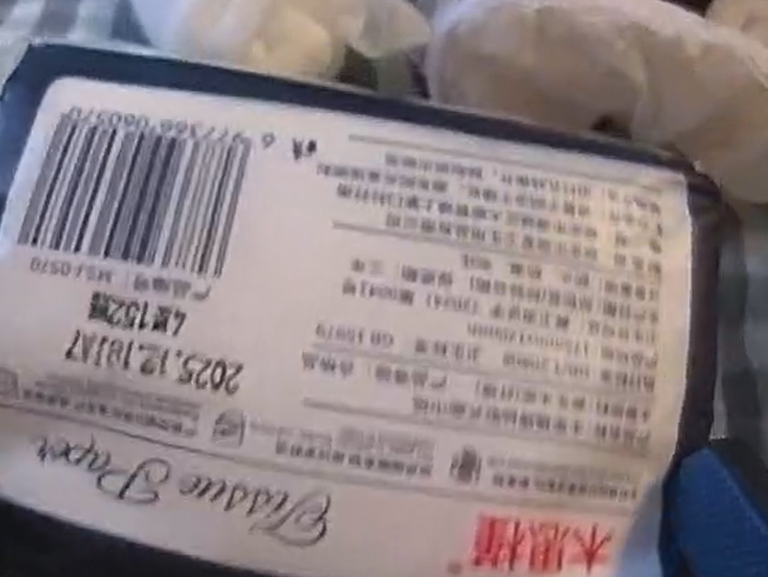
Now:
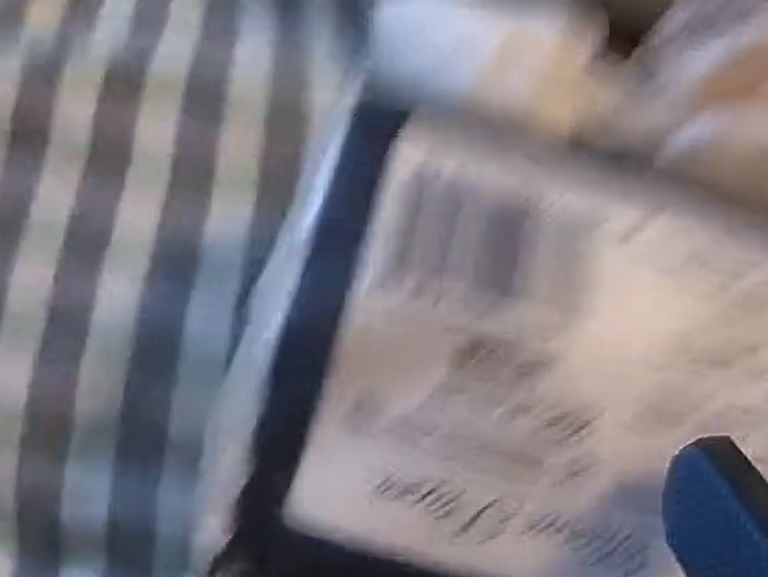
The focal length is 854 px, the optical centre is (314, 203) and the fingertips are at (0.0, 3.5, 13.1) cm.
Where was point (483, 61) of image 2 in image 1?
out of view
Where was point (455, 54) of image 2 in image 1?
out of view
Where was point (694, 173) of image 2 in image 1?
[457, 70]
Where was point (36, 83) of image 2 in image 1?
out of view
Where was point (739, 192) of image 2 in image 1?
[516, 79]
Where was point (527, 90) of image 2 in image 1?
[254, 15]
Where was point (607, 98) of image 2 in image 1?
[368, 11]
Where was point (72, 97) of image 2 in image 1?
out of view
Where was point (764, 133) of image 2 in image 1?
[535, 5]
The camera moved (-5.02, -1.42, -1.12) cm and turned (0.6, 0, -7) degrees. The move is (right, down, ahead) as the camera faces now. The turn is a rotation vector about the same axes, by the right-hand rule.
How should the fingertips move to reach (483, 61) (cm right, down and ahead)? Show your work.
Match in image 1: out of view, so can't triangulate
Depth ≈ 17.4 cm
Right of the camera = (x - centre x) · depth / focal length = (483 - 314) · 17.4 / 854 = 3.4 cm
Down from the camera = (y - centre y) · depth / focal length = (61 - 203) · 17.4 / 854 = -2.9 cm
Offset = (right, down, depth) - fingertips = (3.4, -2.9, 17.4) - (0.0, 3.5, 13.1) = (3.4, -6.4, 4.3) cm
Between the fingers? no
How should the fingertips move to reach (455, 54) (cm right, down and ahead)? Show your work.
Match in image 1: out of view, so can't triangulate
Depth ≈ 17.7 cm
Right of the camera = (x - centre x) · depth / focal length = (455 - 314) · 17.7 / 854 = 2.9 cm
Down from the camera = (y - centre y) · depth / focal length = (54 - 203) · 17.7 / 854 = -3.1 cm
Offset = (right, down, depth) - fingertips = (2.9, -3.1, 17.7) - (0.0, 3.5, 13.1) = (2.9, -6.6, 4.6) cm
Between the fingers? no
